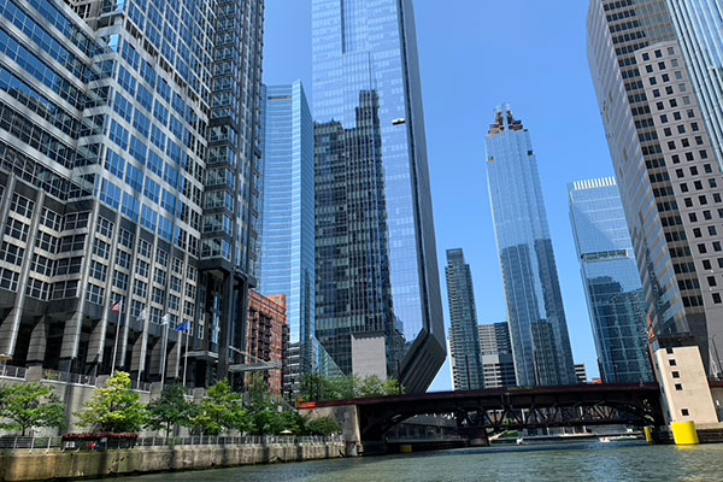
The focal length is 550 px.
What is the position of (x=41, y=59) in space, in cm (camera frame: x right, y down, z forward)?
(-4261, -2416, 7262)

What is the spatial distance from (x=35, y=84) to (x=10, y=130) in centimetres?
817

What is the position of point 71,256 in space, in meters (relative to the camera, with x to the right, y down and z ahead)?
(-37.17, 1.93, 69.94)

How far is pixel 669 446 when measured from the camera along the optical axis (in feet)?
254

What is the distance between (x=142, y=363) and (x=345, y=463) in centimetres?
3201

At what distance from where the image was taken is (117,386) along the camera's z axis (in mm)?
55594

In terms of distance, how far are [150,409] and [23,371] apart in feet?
44.4

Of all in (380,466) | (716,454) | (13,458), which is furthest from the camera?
(380,466)

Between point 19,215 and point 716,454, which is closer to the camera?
point 716,454

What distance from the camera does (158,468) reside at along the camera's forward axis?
1843 inches

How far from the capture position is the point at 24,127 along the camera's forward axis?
225ft

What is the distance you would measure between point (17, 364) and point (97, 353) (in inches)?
426

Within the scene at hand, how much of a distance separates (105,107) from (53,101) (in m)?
6.61

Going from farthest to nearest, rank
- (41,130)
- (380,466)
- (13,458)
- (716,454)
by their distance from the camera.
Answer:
(41,130)
(380,466)
(716,454)
(13,458)

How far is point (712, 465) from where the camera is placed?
3734 centimetres

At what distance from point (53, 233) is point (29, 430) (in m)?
29.4

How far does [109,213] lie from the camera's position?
75.4 meters

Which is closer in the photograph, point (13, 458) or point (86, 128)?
point (13, 458)

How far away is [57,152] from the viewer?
73812mm

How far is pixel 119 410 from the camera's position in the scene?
5494 cm

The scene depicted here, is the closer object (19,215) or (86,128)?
(19,215)

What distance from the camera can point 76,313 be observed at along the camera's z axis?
219ft

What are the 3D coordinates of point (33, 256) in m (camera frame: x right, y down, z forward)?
(-40.65, 1.86, 67.50)
